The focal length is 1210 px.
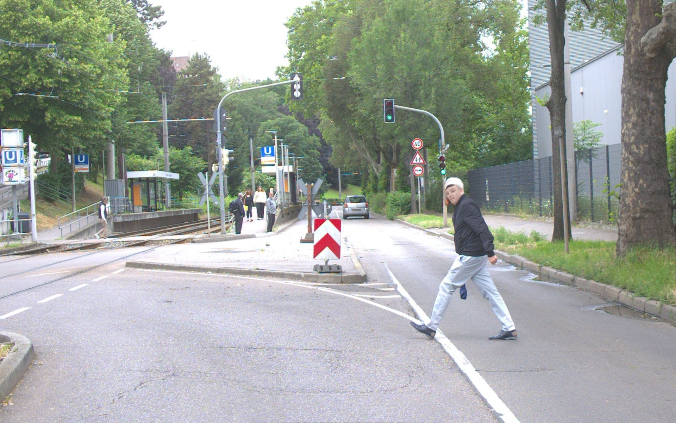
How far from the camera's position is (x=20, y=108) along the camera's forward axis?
58834 millimetres

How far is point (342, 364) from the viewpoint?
432 inches

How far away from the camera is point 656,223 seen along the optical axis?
62.6ft

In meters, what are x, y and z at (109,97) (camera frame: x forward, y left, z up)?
(59.96, 11.24, 5.39)

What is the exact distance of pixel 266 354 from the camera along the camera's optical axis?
1162 centimetres

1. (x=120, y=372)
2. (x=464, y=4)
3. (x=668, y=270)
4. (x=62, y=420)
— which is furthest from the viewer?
(x=464, y=4)

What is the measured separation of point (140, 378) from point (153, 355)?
5.13 feet

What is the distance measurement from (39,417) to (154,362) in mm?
2620

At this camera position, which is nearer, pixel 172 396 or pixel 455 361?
pixel 172 396

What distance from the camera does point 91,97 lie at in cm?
5810

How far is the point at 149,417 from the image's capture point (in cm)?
833

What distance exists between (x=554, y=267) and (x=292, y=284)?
6150 mm

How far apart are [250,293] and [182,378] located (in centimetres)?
892

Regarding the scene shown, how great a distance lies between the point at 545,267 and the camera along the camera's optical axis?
982 inches

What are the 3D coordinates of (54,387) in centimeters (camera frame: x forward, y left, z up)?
(954, 222, -142)

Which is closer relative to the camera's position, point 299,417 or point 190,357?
point 299,417

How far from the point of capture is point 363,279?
21.3 meters

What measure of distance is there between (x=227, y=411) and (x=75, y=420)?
3.45ft

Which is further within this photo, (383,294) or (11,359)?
(383,294)

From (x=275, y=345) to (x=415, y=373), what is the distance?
2.31m

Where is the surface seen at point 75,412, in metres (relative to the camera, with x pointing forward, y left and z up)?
(8.39, 1.81, -1.42)

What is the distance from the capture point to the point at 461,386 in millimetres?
9815

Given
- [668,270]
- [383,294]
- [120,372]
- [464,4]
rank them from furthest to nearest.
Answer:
[464,4]
[383,294]
[668,270]
[120,372]
